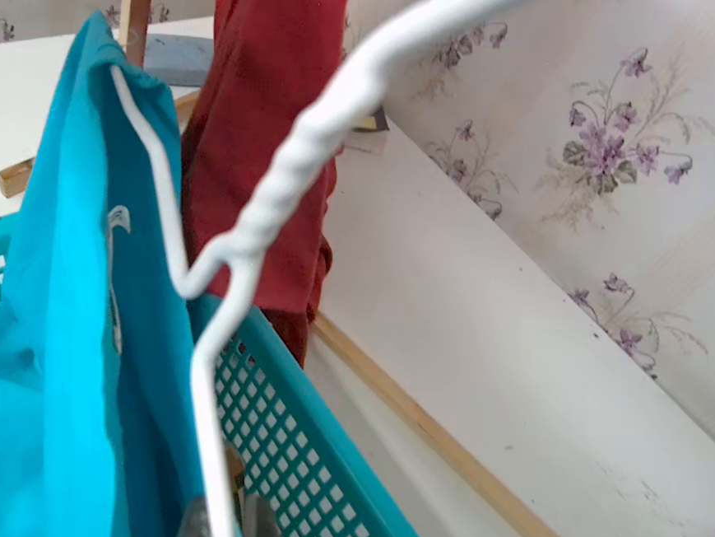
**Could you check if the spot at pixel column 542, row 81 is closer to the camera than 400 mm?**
No.

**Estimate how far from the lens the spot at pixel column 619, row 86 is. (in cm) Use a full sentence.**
The spot at pixel column 619, row 86 appears at a camera distance of 58.3 cm.

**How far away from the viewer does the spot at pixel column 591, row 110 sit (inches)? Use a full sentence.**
In this image, the depth of the spot at pixel column 591, row 110 is roughly 23.9 in.

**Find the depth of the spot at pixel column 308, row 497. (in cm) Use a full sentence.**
In this image, the depth of the spot at pixel column 308, row 497 is roughly 33.7 cm.

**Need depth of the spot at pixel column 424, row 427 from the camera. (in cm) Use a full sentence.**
The estimated depth of the spot at pixel column 424, row 427 from the camera is 46.9 cm.

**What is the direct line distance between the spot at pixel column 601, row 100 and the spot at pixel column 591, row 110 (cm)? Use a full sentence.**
The spot at pixel column 591, row 110 lies at a distance from the spot at pixel column 601, row 100 of about 1.3 cm.

